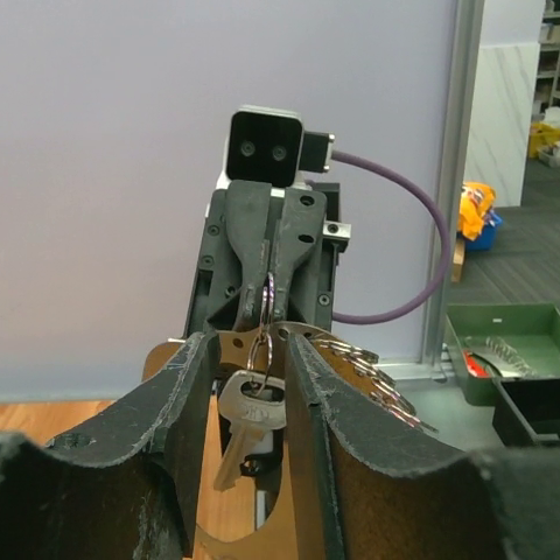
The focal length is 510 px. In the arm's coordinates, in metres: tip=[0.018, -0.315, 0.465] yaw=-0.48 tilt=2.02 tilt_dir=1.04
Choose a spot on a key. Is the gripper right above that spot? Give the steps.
Key: pixel (257, 417)
Where the gripper would land: (249, 375)
Error right in the picture ≈ 0.002 m
Error up in the picture ≈ -0.008 m
Picture right, in the arm's axes = (cos(yaw), sin(yaw)) = (cos(-0.48), sin(-0.48)) = (0.887, -0.462)
Picture up, in the arm's axes = (-sin(yaw), cos(yaw)) = (0.462, 0.887)
Move = error right × picture right + error up × picture up = 0.002 × (0.887, -0.462) + (-0.008) × (0.462, 0.887) = (-0.002, -0.008) m
Target = tip + move = (0.018, -0.315) + (-0.002, -0.008) = (0.016, -0.323) m
Distance to move = √((-0.002)² + (-0.008)²) = 0.008 m
Lined up (within 0.02 m)? 0.008 < 0.02, so yes
